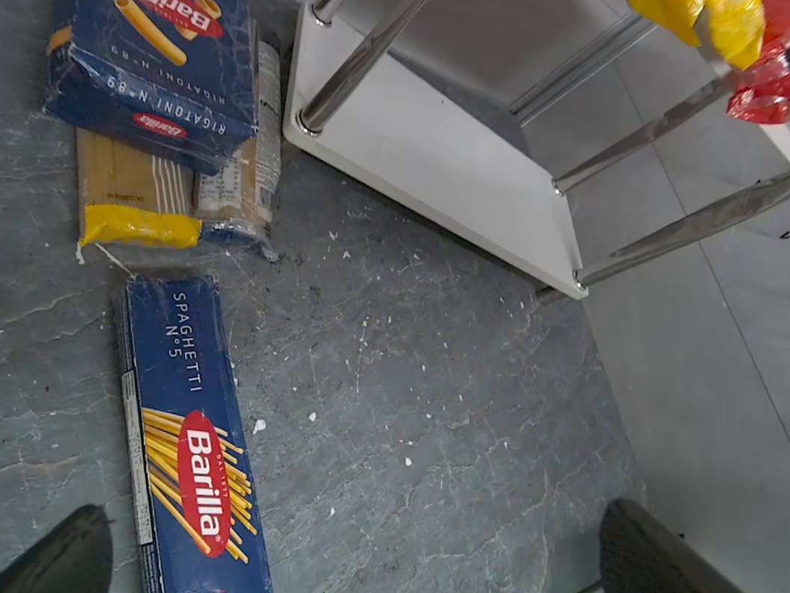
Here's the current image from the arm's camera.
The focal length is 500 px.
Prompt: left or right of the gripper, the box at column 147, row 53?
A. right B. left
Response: B.

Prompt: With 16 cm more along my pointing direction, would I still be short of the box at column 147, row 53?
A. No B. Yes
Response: B.

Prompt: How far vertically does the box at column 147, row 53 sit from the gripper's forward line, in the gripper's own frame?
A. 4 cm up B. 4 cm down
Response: A.

